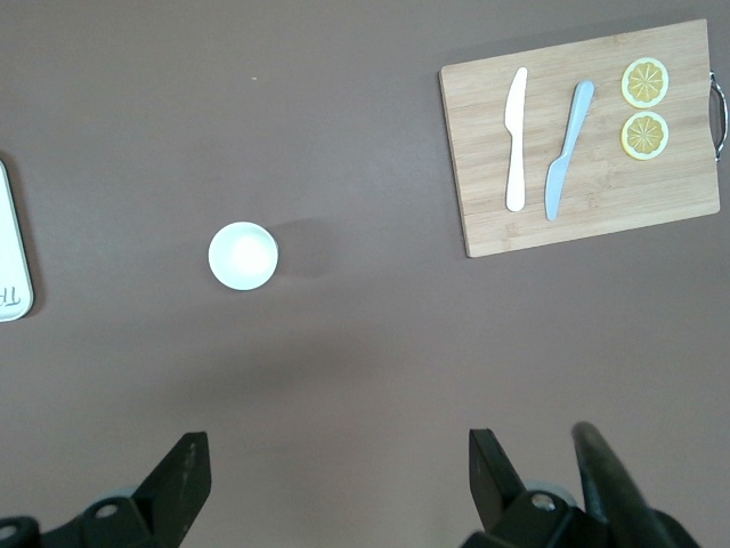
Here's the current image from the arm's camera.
Input: How far to go forward till I'm level with the white cup seen at x=242, y=251 in mm? Number only.
Output: 364
Input: How far do I need to slide sideways to line up with the white cup seen at x=242, y=251 in mm? Number only. Use signs: + is right.
Output: -133
Input: vertical gripper-frame offset to the white cup seen at x=242, y=251 in mm? Number only. Count down as positive.
Output: -46
